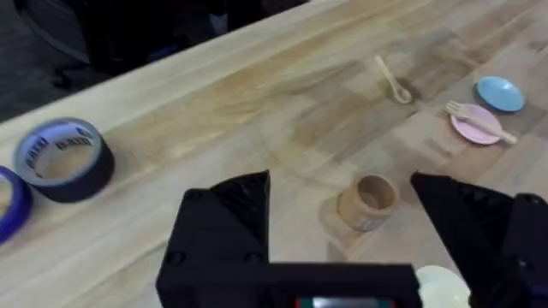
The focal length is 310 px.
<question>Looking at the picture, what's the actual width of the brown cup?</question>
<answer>Best guess: 5 cm.</answer>
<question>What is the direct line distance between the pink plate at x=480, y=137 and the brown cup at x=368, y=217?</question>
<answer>Looks like 27 cm.</answer>
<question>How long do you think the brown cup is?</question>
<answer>7 cm, roughly.</answer>
